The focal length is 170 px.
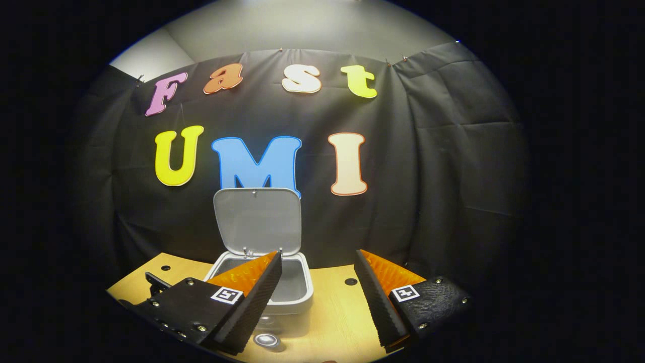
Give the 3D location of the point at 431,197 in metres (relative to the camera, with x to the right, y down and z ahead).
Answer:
(0.536, 0.066, 0.641)

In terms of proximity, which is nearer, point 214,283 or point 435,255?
point 214,283

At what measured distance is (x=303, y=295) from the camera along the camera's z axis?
217mm

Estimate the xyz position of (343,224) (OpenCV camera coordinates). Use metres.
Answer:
(0.101, 0.194, 0.679)

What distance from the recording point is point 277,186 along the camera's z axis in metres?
0.597

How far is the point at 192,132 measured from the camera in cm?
49.4

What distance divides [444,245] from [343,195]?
22.61 inches

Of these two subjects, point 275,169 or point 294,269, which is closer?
point 294,269

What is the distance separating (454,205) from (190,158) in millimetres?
1166

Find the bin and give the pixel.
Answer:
[293, 286]

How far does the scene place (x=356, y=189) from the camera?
0.680 metres

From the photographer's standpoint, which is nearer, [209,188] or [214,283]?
[214,283]

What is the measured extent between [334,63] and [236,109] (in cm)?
57.4

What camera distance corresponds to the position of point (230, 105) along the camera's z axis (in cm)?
52.8

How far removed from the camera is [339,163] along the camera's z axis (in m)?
0.654

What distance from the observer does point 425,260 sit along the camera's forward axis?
24.13 inches

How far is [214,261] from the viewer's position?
21.86 inches

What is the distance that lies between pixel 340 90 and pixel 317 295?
3.301ft
